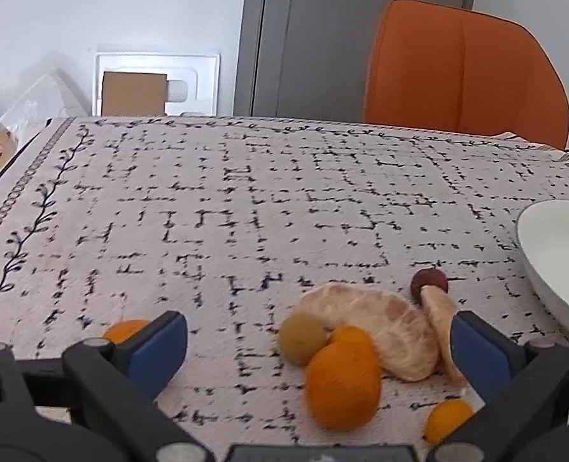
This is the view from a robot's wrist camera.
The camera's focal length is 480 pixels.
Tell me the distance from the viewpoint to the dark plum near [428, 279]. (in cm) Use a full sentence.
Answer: Looking through the camera, the dark plum near [428, 279] is about 29.2 centimetres away.
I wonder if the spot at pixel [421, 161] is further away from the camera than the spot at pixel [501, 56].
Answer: no
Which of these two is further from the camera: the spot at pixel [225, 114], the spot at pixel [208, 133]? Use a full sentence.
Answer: Measured from the camera, the farther of the spot at pixel [225, 114] and the spot at pixel [208, 133] is the spot at pixel [225, 114].
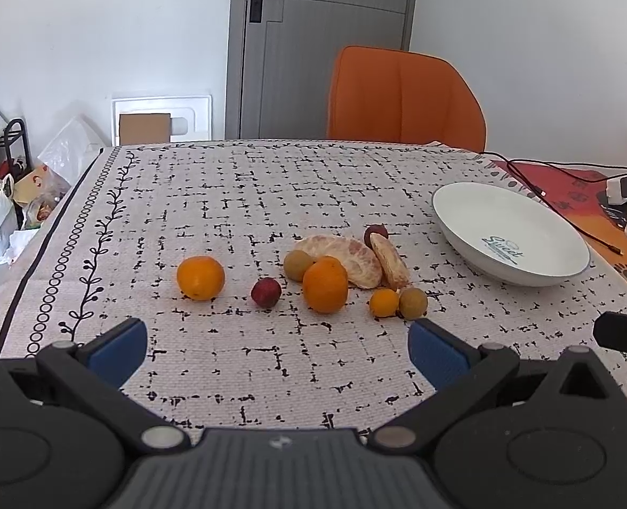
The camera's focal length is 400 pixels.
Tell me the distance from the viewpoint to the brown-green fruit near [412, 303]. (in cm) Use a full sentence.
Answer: Looking through the camera, the brown-green fruit near [412, 303] is about 31.6 centimetres away.
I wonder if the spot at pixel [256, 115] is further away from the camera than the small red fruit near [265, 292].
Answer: yes
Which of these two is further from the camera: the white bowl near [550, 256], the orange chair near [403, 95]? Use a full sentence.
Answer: Measured from the camera, the farther of the white bowl near [550, 256] and the orange chair near [403, 95] is the orange chair.
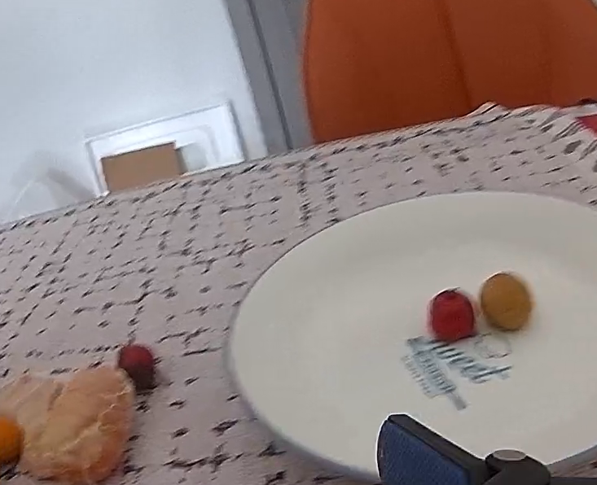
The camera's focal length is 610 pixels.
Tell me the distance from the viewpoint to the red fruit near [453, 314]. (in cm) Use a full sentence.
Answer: Looking through the camera, the red fruit near [453, 314] is about 27.5 centimetres away.
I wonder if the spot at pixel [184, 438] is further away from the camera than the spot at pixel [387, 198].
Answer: no
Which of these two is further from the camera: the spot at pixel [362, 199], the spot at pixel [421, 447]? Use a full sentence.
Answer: Measured from the camera, the farther of the spot at pixel [362, 199] and the spot at pixel [421, 447] is the spot at pixel [362, 199].
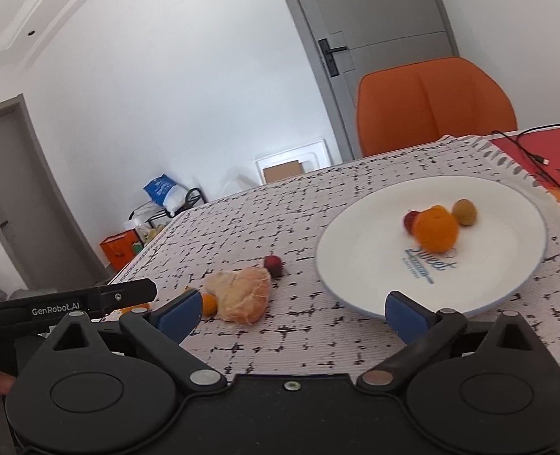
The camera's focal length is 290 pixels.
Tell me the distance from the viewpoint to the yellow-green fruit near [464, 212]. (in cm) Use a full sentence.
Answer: Looking through the camera, the yellow-green fruit near [464, 212] is about 24.3 centimetres away.
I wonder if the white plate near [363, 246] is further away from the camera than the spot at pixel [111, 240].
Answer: no
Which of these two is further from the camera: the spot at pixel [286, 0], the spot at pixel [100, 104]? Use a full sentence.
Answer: Measured from the camera, the farther of the spot at pixel [286, 0] and the spot at pixel [100, 104] is the spot at pixel [100, 104].
